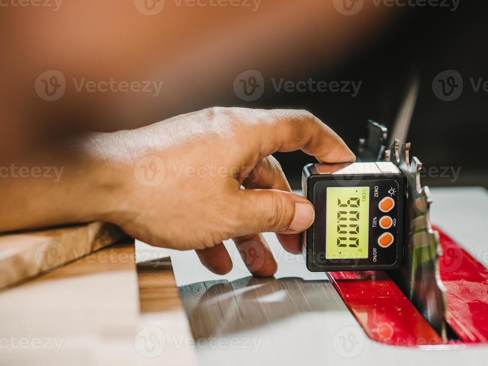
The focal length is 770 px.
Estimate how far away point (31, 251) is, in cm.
40.2
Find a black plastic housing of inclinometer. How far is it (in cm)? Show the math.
Pixel: (354, 217)
Edges: (350, 269), (357, 163)
Size in the image = sqrt((357 - 350)^2 + (269 - 163)^2) = 106 px
Actual size: about 6.2 cm
Depth = focal length * actual size / size in the image = 770 * 6.2 / 106 = 45.0 cm
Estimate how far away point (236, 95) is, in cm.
66.5
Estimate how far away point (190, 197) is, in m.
0.43
